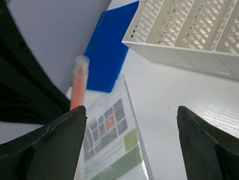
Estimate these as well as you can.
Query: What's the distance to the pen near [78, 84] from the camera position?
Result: It's about 0.143 m away.
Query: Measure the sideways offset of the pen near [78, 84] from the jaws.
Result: Something like 0.035 m left.
